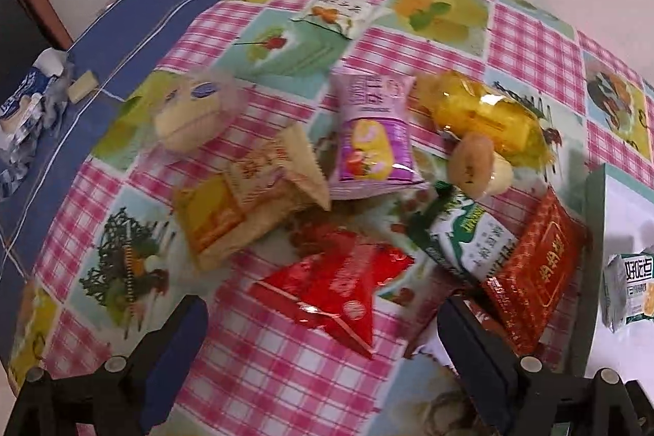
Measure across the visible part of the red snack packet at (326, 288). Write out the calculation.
Actual size ~ 4.9 cm
Opposite edges: (308, 326), (354, 233)
Apparent size = sqrt((354 - 308)**2 + (326 - 233)**2) = 104 px
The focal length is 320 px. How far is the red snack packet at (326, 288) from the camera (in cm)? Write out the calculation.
Distance = focal length * actual size / apparent size = 320 * 4.9 / 104 = 15.1 cm
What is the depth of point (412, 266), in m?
0.188
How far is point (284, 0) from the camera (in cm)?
29.5
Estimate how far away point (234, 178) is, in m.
0.175
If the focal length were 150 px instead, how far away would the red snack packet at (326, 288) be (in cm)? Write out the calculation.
Distance = focal length * actual size / apparent size = 150 * 4.9 / 104 = 7.1 cm
